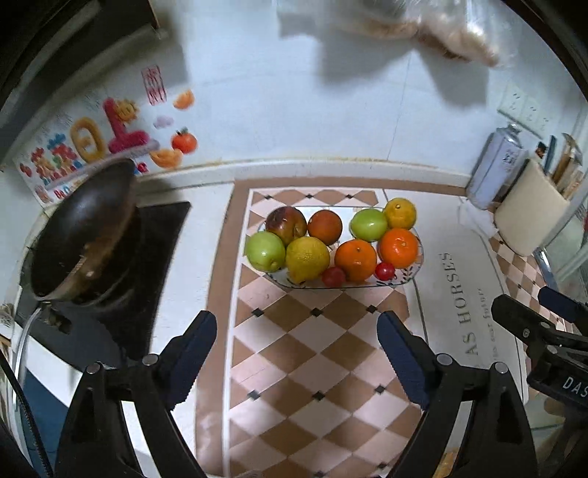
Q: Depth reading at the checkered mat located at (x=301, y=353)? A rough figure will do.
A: Approx. 28 cm.
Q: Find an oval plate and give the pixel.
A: (x=417, y=265)
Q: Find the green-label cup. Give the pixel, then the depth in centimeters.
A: Not found.
